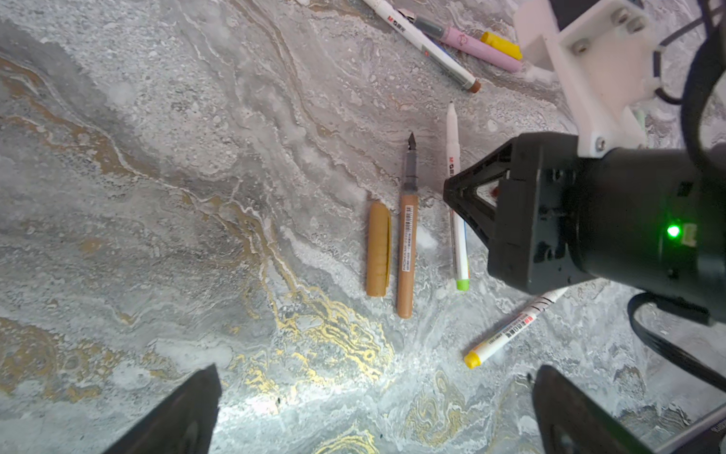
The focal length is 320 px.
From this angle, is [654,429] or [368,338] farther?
[654,429]

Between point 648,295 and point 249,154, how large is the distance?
20.9cm

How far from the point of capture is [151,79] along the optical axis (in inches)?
7.06

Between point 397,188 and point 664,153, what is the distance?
0.15 m

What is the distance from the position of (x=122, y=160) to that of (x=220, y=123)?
52mm

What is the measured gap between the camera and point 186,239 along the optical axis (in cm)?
18.6

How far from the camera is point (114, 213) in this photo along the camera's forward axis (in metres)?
0.17

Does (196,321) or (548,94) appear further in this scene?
(548,94)

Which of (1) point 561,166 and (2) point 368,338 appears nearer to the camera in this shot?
(1) point 561,166

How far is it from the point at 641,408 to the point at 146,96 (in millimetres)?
495

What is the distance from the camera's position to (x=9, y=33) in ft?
0.52

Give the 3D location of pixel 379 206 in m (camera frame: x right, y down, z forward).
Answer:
(0.011, -0.014, 0.218)

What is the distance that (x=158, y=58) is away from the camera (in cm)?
18.1

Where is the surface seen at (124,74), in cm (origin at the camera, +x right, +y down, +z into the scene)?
(-12.8, -7.8, 17.5)

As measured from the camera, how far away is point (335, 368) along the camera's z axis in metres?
0.22

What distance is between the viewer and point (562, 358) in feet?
0.97

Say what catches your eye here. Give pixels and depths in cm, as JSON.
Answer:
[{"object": "tan pen", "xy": [406, 240], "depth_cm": 22.7}, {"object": "green-ended white pen", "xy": [459, 240], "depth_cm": 24.7}]

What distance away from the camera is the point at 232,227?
0.639ft
